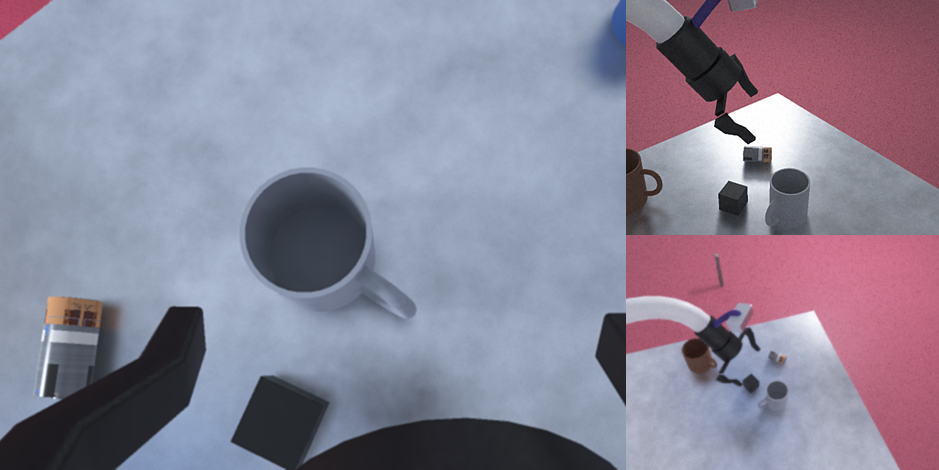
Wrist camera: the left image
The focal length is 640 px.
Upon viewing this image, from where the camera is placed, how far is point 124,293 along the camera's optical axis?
0.436 metres

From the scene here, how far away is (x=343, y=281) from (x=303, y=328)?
0.291ft

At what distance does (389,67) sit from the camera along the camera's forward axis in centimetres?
44.8

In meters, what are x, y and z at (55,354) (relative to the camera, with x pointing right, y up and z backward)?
(-0.157, -0.073, -0.399)

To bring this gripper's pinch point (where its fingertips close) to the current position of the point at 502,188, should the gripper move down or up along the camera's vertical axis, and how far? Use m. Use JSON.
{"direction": "up", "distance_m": 0.056}

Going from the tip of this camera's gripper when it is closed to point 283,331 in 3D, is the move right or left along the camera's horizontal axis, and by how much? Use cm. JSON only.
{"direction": "left", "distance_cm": 4.2}

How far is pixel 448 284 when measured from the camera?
1.354ft

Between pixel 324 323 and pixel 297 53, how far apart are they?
0.191 meters

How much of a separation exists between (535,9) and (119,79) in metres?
0.299

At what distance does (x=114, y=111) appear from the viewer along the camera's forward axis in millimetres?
465

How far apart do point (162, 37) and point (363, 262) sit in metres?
0.246

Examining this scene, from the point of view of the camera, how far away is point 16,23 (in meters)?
1.501

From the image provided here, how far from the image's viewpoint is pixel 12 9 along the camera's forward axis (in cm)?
151.0

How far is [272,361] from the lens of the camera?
0.416m

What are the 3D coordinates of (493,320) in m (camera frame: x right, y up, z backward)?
(0.114, -0.054, -0.405)

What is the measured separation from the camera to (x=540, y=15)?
1.453 feet

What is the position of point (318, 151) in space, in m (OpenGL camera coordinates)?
(0.004, 0.057, -0.441)

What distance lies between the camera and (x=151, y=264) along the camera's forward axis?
1.439 feet

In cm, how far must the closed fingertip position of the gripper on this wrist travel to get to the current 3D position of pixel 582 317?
27.7

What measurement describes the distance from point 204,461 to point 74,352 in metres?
0.105

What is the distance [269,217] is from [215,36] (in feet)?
0.517
